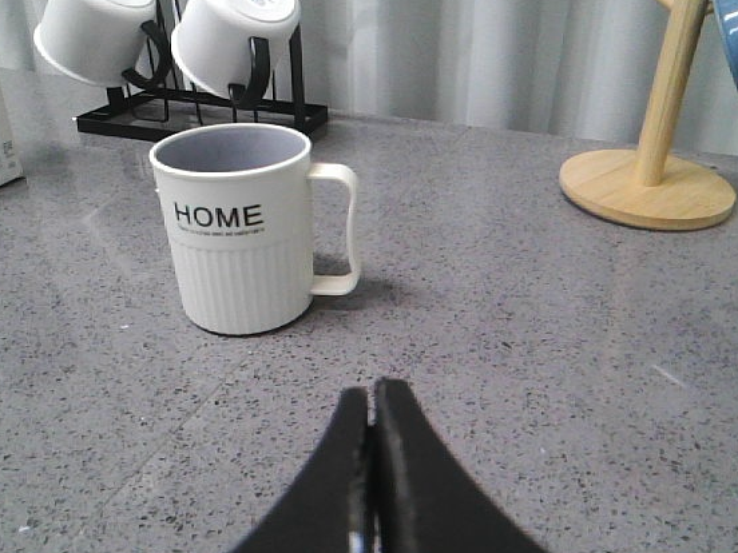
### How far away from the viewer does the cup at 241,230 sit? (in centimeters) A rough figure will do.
Approximately 33cm.

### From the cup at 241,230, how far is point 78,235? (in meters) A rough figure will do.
Estimated: 0.20m.

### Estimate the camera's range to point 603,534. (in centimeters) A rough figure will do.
Somewhere near 26cm.

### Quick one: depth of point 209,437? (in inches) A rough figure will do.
Its depth is about 12in.

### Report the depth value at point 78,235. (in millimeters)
It's about 465mm away.

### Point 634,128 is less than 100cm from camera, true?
Yes

